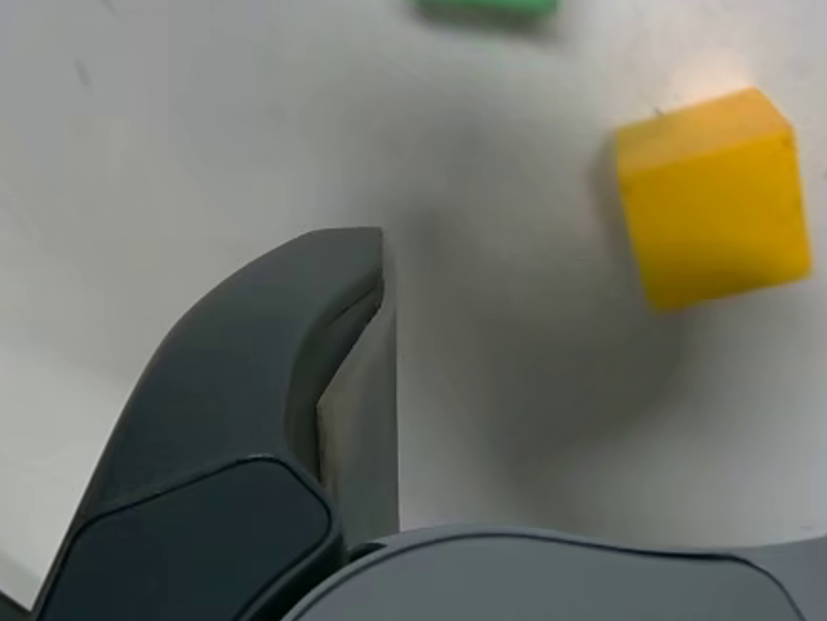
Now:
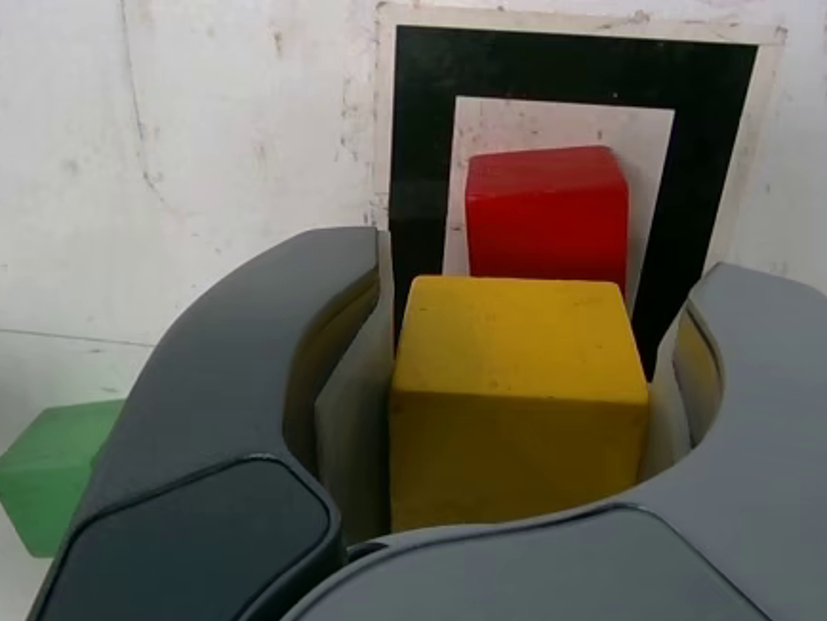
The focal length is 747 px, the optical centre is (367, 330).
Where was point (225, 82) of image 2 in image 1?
out of view
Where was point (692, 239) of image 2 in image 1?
out of view
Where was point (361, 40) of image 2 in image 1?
out of view
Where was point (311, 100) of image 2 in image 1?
out of view
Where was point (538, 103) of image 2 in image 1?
out of view
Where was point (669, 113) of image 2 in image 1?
out of view
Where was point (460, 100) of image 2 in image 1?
out of view
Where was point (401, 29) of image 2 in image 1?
out of view
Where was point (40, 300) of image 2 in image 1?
out of view
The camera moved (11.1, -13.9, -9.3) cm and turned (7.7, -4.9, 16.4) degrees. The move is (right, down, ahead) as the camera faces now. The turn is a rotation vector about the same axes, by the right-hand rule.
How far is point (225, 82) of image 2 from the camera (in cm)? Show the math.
In image 1: out of view, so can't triangulate
Estimated depth ≈ 22.0 cm
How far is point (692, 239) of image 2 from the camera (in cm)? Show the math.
In image 1: out of view, so can't triangulate
Estimated depth ≈ 22.2 cm
